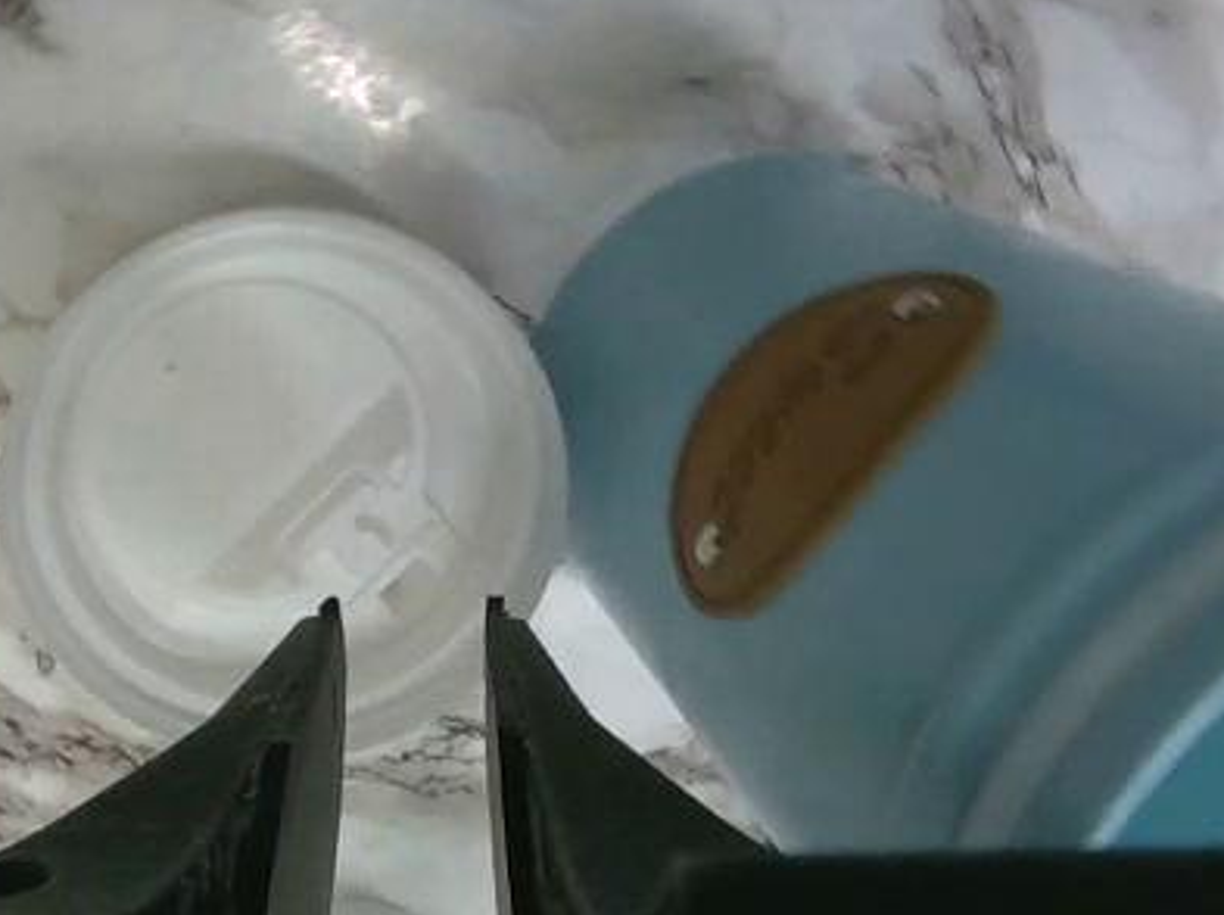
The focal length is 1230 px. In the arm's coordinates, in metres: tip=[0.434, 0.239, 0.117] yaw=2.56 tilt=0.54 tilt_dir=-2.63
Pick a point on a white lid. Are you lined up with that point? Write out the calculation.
White lid: pixel (284, 415)
Where the gripper would land: (314, 433)
Error right in the image ≈ -0.005 m
Error up in the image ≈ 0.004 m
Image right, in the arm's axes = (cos(yaw), sin(yaw)) = (cos(2.56), sin(2.56)) = (-0.836, 0.549)
Image up, in the arm's axes = (-sin(yaw), cos(yaw)) = (-0.549, -0.836)
Move = error right × image right + error up × image up = -0.005 × (-0.836, 0.549) + 0.004 × (-0.549, -0.836) = (0.002, -0.006) m
Target = tip + move = (0.434, 0.239) + (0.002, -0.006) = (0.436, 0.233) m
Distance to move = √(0.002² + (-0.006)²) = 0.006 m
Lined up (within 0.02 m)? 0.006 < 0.02, so yes
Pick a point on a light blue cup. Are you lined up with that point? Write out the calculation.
Light blue cup: pixel (1122, 608)
Where the gripper would land: (314, 433)
Error right in the image ≈ 0.066 m
Error up in the image ≈ 0.014 m (as if seen from straight overhead; perspective puts the point's pixel below the landing spot)
Image right, in the arm's axes = (cos(yaw), sin(yaw)) = (cos(2.56), sin(2.56)) = (-0.836, 0.549)
Image up, in the arm's axes = (-sin(yaw), cos(yaw)) = (-0.549, -0.836)
Move = error right × image right + error up × image up = 0.066 × (-0.836, 0.549) + 0.014 × (-0.549, -0.836) = (-0.063, 0.025) m
Target = tip + move = (0.434, 0.239) + (-0.063, 0.025) = (0.371, 0.264) m
Distance to move = √((-0.063)² + 0.025²) = 0.068 m
Lined up (within 0.02 m)? 0.068 ≥ 0.02, so no
